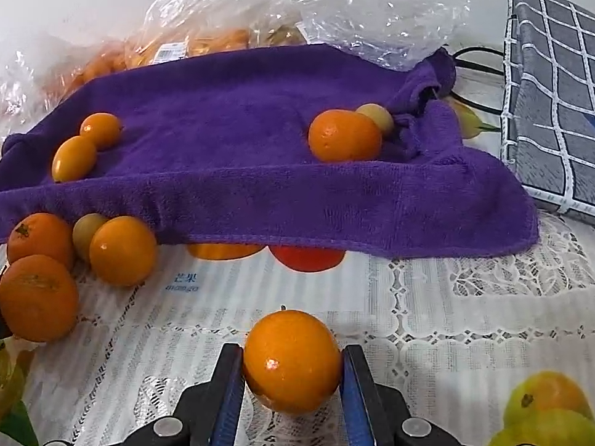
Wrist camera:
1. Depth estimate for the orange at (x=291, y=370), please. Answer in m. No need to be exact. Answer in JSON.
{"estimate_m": 0.10}
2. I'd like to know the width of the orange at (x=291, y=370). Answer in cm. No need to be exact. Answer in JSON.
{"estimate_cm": 3}
